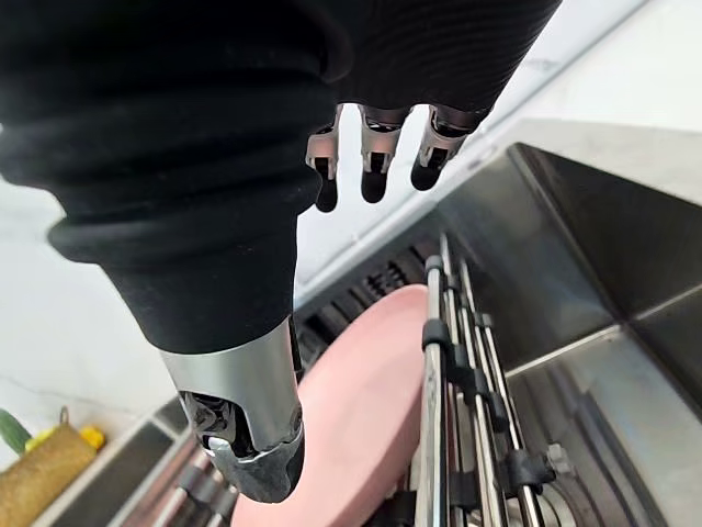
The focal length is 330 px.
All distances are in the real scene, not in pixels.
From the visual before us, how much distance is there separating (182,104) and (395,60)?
0.044 m

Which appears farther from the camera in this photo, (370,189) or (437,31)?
(370,189)

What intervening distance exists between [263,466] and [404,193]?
45.6cm

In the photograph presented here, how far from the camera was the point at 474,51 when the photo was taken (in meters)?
0.063

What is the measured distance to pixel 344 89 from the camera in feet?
0.238

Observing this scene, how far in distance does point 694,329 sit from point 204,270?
261 millimetres

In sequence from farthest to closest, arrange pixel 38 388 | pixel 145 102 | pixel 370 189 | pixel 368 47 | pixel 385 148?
pixel 38 388 > pixel 370 189 > pixel 385 148 > pixel 368 47 > pixel 145 102

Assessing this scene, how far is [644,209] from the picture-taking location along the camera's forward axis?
16.1 cm

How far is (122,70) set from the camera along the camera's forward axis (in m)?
0.035

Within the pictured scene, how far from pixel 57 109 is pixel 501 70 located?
0.081m

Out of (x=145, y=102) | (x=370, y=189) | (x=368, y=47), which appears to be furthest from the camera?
(x=370, y=189)

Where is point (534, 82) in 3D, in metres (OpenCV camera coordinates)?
(0.231, -0.232, 0.397)

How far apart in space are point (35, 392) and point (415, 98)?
1.005m

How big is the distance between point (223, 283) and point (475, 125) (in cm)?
11.4

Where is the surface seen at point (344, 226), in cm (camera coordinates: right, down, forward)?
(0.4, -7.7, 51.9)

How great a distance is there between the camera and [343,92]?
0.073 metres

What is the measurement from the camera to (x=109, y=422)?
73.1cm

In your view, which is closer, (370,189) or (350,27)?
(350,27)

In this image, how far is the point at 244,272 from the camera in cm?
5.1

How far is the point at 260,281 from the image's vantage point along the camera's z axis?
0.177ft

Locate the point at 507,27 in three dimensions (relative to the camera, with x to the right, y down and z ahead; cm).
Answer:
(2.9, -4.4, 5.8)

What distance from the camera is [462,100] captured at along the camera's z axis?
8.1 centimetres

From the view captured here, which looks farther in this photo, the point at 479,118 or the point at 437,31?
the point at 479,118
